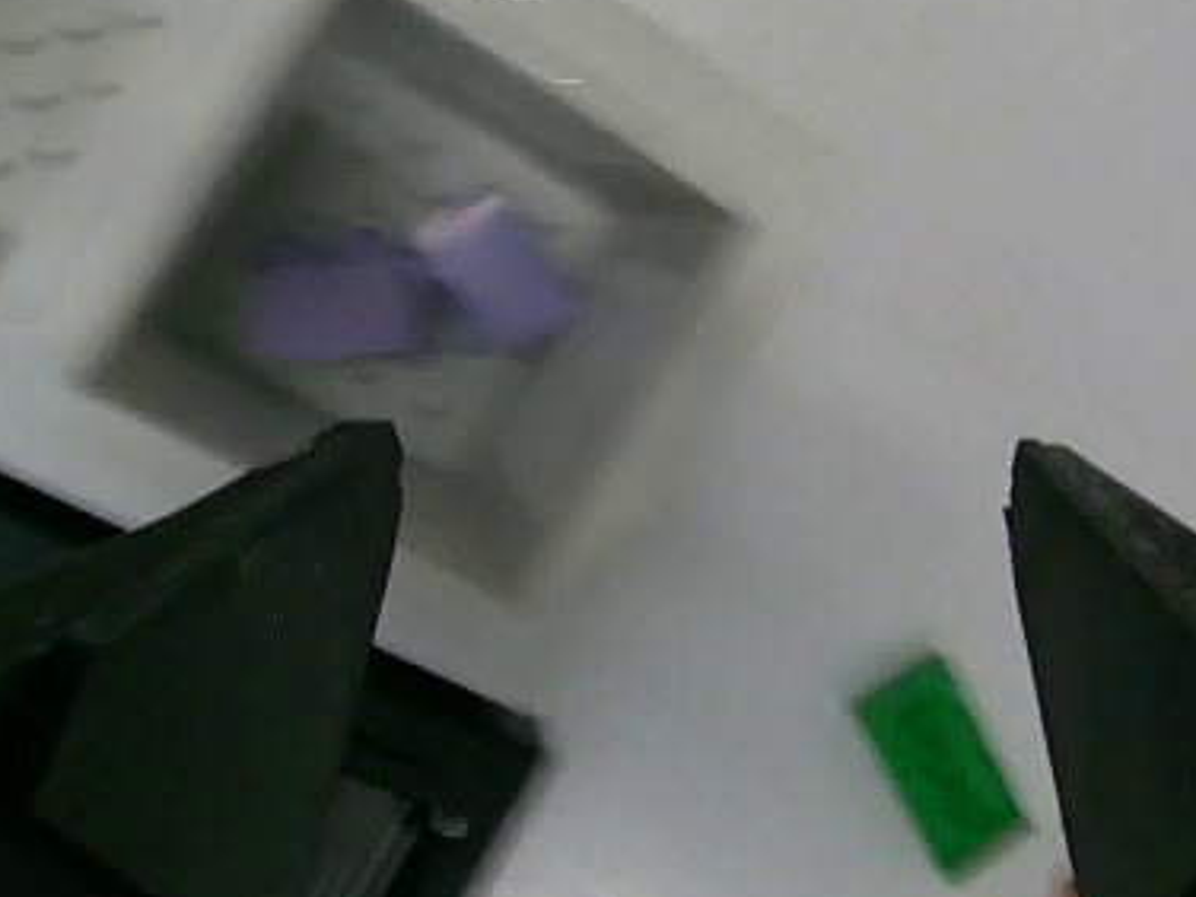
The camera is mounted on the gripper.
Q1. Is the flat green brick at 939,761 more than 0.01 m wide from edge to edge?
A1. Yep.

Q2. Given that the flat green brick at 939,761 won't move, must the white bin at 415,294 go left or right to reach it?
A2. right

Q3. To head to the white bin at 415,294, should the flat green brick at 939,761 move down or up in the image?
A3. up

